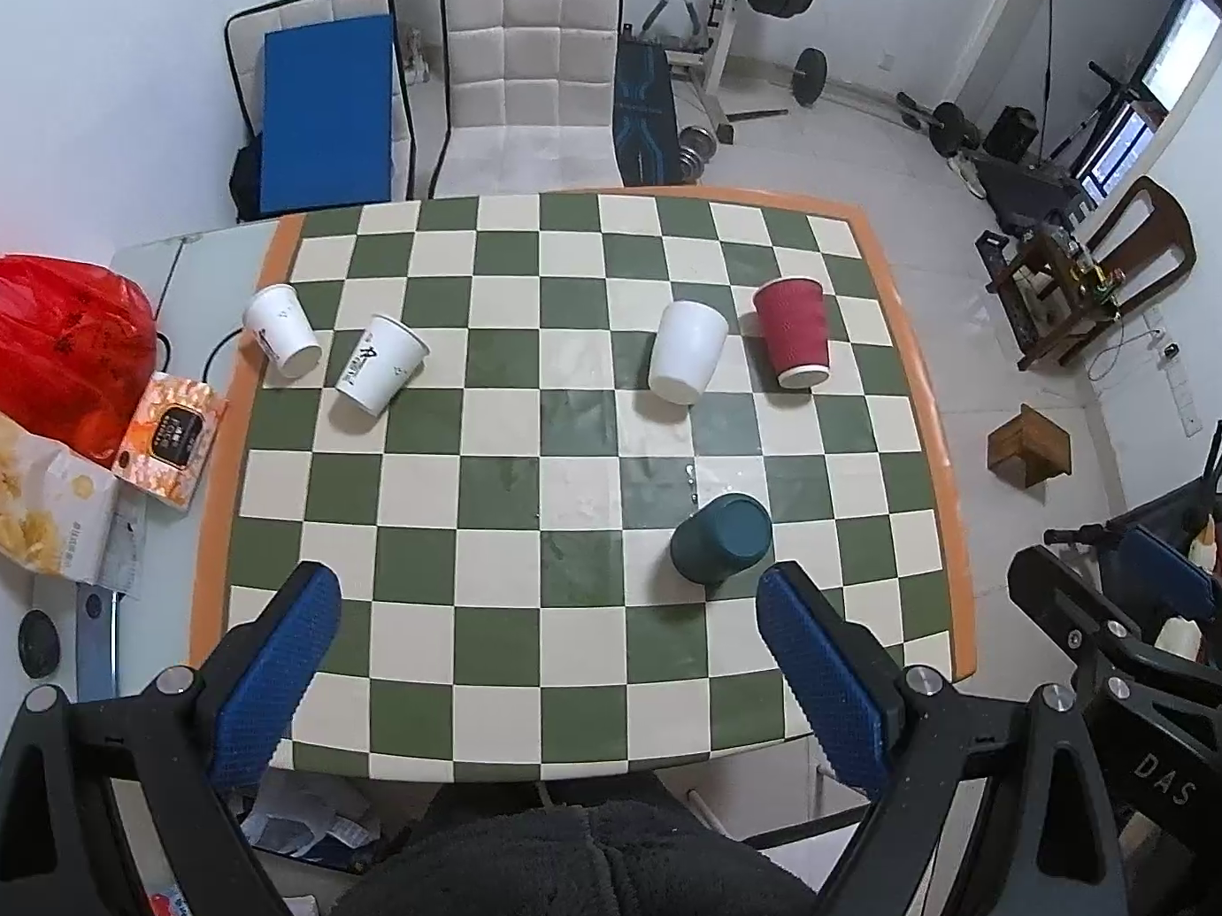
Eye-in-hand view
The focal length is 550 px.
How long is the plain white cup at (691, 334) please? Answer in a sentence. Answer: The physical length of the plain white cup at (691, 334) comes to roughly 10.6 cm.
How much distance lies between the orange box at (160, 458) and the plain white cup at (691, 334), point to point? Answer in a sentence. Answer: distance from the orange box at (160, 458) to the plain white cup at (691, 334) is roughly 57.1 cm
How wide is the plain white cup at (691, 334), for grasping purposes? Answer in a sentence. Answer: The physical width of the plain white cup at (691, 334) comes out to 6.7 cm.
